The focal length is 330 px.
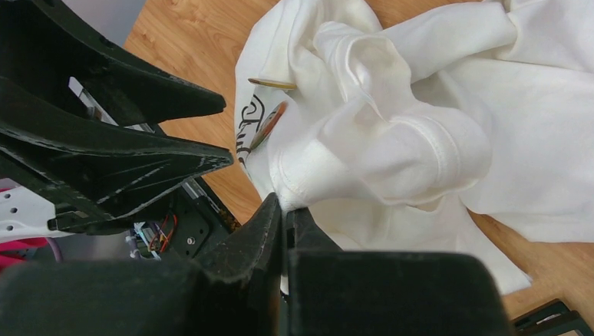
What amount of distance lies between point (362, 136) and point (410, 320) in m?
0.123

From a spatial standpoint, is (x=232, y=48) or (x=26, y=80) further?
(x=232, y=48)

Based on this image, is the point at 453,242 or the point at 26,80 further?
the point at 453,242

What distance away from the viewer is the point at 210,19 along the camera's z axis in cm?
47.0

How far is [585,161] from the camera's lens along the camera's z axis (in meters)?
0.263

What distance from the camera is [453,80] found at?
28.2 cm

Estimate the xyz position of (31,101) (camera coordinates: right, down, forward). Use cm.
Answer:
(-10.7, -2.7, 13.2)

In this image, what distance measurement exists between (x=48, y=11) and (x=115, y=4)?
1.610 feet

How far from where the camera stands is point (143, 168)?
0.186 meters

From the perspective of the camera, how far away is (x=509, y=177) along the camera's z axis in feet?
0.921

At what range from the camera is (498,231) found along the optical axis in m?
0.291

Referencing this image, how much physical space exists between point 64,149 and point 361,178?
12.5 centimetres

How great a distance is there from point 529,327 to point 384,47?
25.4 centimetres

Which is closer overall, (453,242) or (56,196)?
(56,196)

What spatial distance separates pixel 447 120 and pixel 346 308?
144mm

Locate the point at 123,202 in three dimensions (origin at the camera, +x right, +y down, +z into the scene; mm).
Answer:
(-105, 21, 200)

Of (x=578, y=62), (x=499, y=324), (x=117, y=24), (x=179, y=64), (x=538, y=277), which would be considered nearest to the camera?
(x=499, y=324)

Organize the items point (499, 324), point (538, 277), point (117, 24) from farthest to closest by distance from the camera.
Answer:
1. point (117, 24)
2. point (538, 277)
3. point (499, 324)

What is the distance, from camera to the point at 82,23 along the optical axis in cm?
17.5

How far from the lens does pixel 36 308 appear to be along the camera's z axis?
0.031 meters

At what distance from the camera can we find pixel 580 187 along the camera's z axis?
0.866 feet

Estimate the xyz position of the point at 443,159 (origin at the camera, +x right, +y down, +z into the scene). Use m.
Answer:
(0.064, -0.004, 0.143)

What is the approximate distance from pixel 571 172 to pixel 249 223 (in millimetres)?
290
